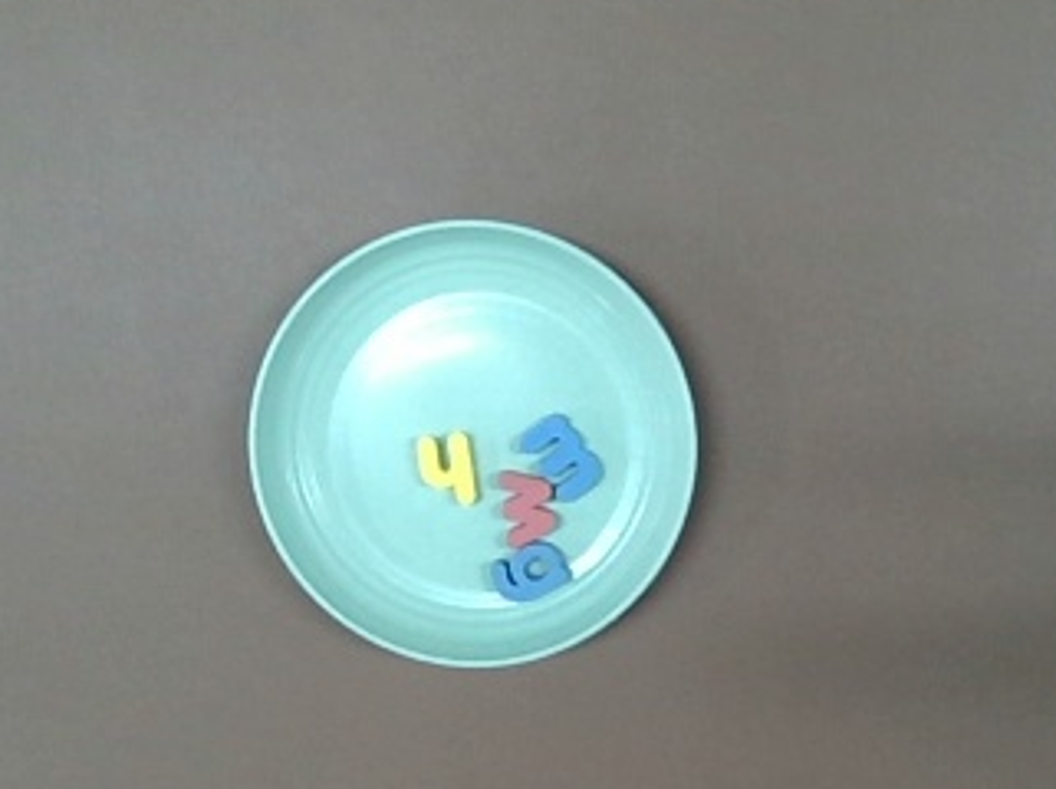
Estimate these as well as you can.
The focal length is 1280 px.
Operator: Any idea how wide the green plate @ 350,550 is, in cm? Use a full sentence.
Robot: The breadth of the green plate @ 350,550 is about 20.0 centimeters.
